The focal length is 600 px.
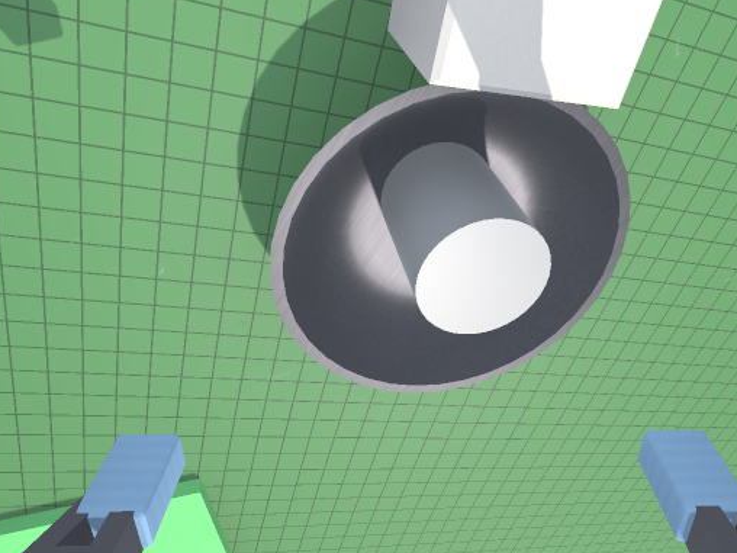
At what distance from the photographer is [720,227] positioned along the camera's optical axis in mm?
196

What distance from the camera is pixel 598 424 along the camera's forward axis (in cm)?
24.8

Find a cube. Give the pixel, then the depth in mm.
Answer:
[531, 13], 104 mm

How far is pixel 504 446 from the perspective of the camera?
24.5 centimetres

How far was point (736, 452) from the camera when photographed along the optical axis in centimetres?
28.3

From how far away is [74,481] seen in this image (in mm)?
210

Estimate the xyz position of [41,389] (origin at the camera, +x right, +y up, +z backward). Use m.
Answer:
(-0.097, -0.034, -0.185)

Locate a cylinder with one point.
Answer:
[463,240]

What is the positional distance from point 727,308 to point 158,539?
0.23 m

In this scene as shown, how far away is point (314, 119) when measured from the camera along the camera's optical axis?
0.15 m

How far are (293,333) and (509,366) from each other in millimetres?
68

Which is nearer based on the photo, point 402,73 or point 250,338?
point 402,73

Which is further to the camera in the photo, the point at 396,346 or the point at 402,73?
the point at 396,346

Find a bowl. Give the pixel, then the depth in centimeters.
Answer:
(360, 267), 17.4 centimeters

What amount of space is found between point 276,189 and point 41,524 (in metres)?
0.15

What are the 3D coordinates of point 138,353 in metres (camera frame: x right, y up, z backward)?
(-0.068, -0.023, -0.183)

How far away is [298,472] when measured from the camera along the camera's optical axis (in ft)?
0.75

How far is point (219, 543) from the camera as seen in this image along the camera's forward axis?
23.6cm
